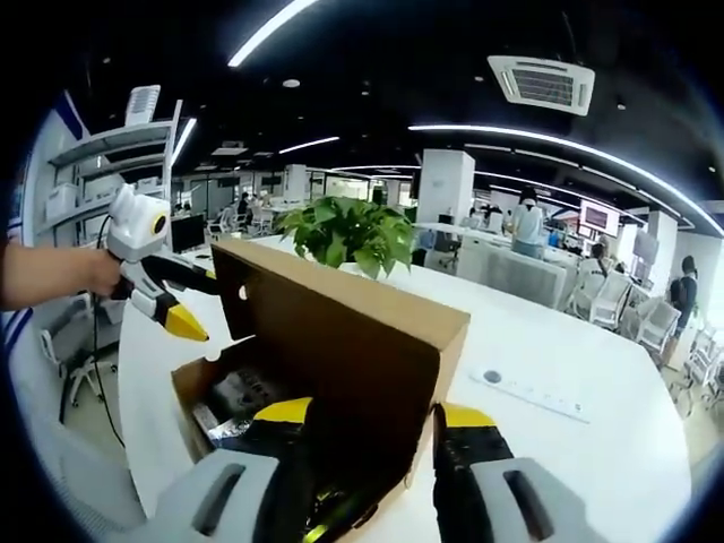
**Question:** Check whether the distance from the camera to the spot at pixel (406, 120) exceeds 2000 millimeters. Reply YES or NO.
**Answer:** YES

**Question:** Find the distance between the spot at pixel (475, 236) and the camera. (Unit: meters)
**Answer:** 2.899 meters

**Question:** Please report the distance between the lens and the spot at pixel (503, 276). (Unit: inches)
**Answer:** 38.7 inches

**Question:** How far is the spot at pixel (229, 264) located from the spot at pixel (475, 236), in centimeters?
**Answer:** 312.7 centimeters

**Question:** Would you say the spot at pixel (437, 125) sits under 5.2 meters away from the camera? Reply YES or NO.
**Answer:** YES

